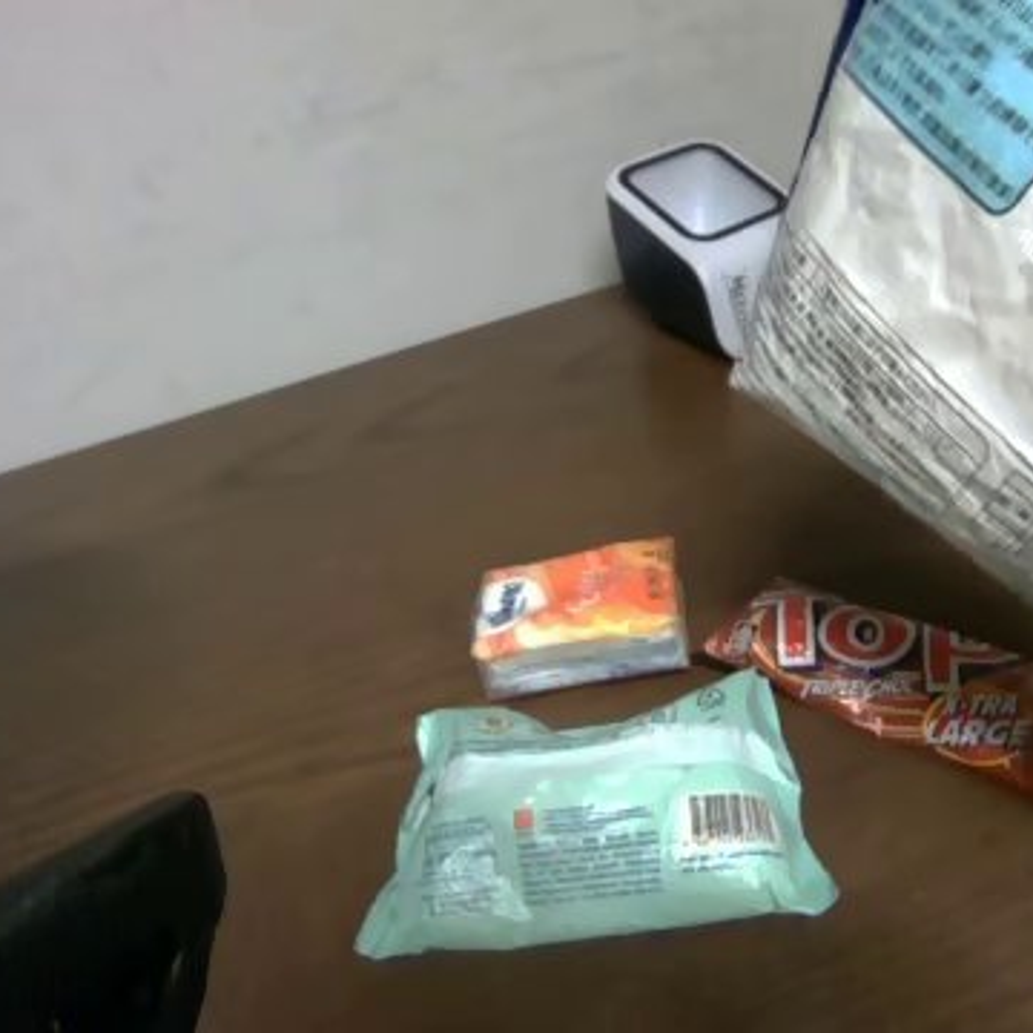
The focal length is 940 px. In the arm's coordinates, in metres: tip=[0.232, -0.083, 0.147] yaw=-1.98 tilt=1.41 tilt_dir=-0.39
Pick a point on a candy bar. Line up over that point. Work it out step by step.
Candy bar: pixel (939, 704)
Going straight down, the gripper lands: below the picture
Error right in the picture: about 0.068 m
Error up in the picture: about 0.146 m
Picture right, in the arm's axes = (cos(yaw), sin(yaw)) = (cos(-1.98), sin(-1.98)) = (-0.398, -0.917)
Picture up, in the arm's axes = (-sin(yaw), cos(yaw)) = (0.917, -0.398)
Move = error right * picture right + error up * picture up = 0.068 * (-0.398, -0.917) + 0.146 * (0.917, -0.398) = (0.107, -0.120) m
Goal = tip + move = (0.232, -0.083) + (0.107, -0.120) = (0.339, -0.203) m
Length of the move = sqrt(0.107^2 + (-0.120)^2) = 0.161 m
Lined up before the move (within 0.02 m)? 0.161 >= 0.02, so no
